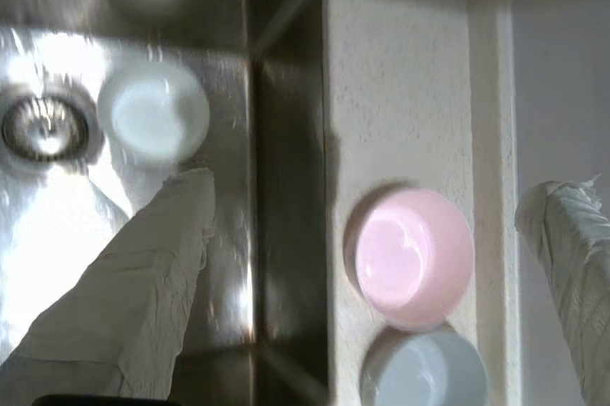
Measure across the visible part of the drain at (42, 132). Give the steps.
Physical size ≈ 9.5 cm
Edges: (40, 87), (44, 172)
Apparent size = sqrt((44 - 40)^2 + (172 - 87)^2) = 85 px
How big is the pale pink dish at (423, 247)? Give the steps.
Physical size ≈ 12.6 cm
Edges: (370, 302), (459, 212)
Apparent size = sqrt((459 - 370)^2 + (302 - 212)^2) = 127 px
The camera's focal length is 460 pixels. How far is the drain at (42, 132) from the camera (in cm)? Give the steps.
Depth = focal length * physical size / apparent size = 460 * 9.5 / 85 = 51.4 cm
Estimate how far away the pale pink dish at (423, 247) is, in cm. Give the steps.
Depth = focal length * physical size / apparent size = 460 * 12.6 / 127 = 45.6 cm
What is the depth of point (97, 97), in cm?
52.9
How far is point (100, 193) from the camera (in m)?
0.524
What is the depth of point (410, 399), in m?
0.442
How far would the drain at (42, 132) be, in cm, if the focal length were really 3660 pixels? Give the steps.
Depth = focal length * physical size / apparent size = 3660 * 9.5 / 85 = 409.1 cm
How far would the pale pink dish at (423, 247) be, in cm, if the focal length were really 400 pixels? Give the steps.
Depth = focal length * physical size / apparent size = 400 * 12.6 / 127 = 39.7 cm
